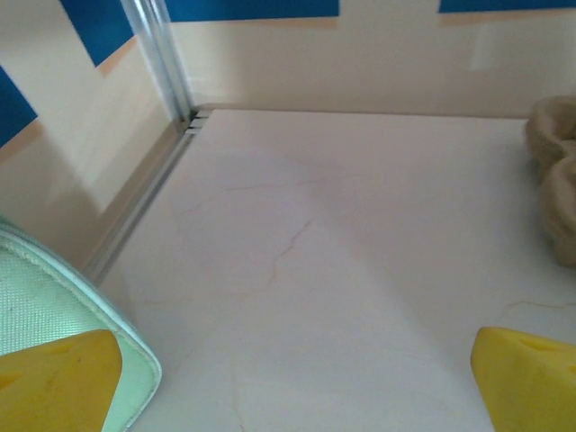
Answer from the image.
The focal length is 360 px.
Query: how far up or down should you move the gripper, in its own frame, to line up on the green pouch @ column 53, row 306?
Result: down by 1.8 inches
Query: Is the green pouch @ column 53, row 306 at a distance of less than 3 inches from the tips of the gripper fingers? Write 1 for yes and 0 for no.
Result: 0
